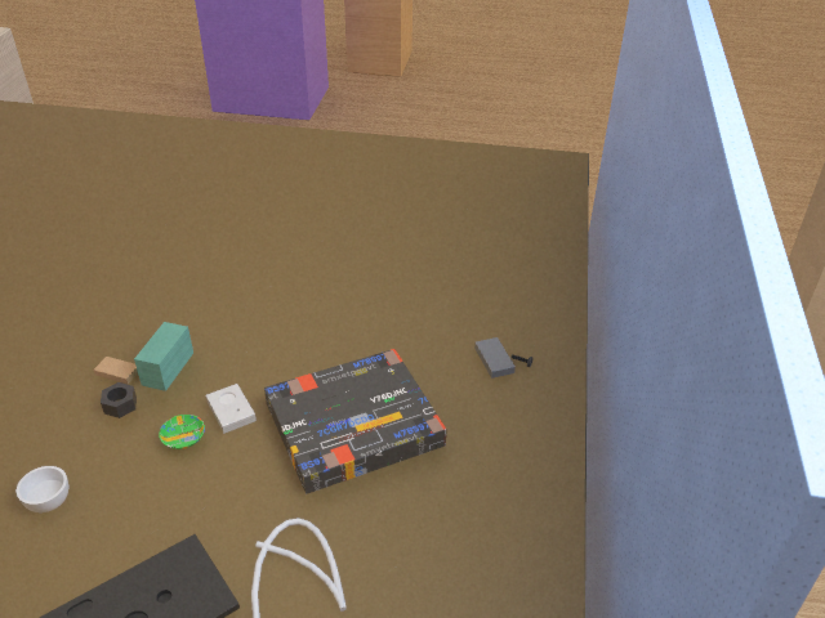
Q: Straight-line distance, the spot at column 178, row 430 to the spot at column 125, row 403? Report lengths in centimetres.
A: approximately 7.7 cm
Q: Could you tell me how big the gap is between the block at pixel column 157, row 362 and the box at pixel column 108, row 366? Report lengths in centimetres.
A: approximately 1.6 cm
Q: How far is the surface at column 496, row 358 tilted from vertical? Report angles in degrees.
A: approximately 90°
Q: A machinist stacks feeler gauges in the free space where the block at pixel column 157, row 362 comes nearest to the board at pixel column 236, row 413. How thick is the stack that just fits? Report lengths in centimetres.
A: approximately 6.0 cm
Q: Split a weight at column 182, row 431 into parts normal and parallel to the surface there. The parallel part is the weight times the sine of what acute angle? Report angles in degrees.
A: approximately 1°
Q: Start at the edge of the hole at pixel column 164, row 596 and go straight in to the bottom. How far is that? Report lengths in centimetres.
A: approximately 0.7 cm
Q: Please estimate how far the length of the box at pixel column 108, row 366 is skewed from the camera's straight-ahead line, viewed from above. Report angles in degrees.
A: approximately 71°
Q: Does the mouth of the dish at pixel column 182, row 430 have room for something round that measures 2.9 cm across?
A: yes
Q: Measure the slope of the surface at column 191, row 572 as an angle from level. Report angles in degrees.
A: approximately 0°
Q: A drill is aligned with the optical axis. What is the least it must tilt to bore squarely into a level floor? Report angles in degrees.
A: approximately 50°
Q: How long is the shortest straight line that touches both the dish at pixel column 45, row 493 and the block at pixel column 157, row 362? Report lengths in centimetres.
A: approximately 16.2 cm
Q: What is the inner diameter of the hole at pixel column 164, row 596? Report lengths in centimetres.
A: approximately 1.5 cm
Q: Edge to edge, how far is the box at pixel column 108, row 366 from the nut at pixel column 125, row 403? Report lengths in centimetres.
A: approximately 1.6 cm
